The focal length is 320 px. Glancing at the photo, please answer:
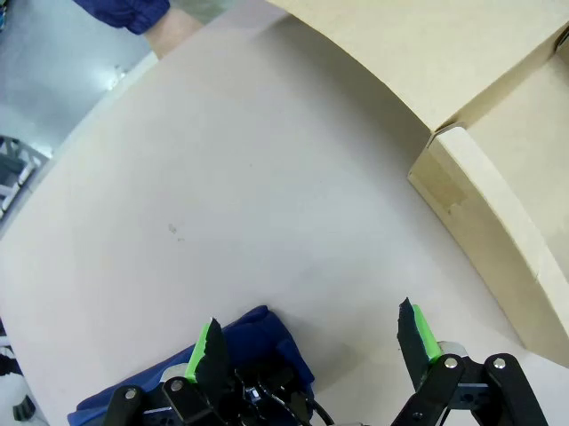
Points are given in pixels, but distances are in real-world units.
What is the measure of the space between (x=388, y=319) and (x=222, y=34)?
307 mm

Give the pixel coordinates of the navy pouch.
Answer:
[265, 331]

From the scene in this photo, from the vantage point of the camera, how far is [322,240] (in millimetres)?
242

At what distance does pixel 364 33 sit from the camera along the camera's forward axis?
17.3 centimetres

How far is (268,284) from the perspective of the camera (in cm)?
24.4

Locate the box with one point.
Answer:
(484, 240)

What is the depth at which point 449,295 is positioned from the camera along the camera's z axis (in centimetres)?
22.1

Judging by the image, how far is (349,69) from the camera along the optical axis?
0.259 m

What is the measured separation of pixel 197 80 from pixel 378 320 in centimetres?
26.6

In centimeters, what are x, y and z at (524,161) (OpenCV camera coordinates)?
(20.8, -4.9, 22.3)

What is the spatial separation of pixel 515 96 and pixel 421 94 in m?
0.165

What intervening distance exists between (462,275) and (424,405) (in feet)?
0.586

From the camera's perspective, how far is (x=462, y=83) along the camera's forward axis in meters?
0.153

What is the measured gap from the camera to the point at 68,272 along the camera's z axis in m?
0.276

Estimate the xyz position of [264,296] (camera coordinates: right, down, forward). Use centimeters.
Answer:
(-1.6, 6.1, 24.3)

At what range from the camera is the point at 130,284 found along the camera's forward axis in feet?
0.861

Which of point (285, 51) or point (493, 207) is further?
point (285, 51)

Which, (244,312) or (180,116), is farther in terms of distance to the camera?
(180,116)

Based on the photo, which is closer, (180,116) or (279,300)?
(279,300)
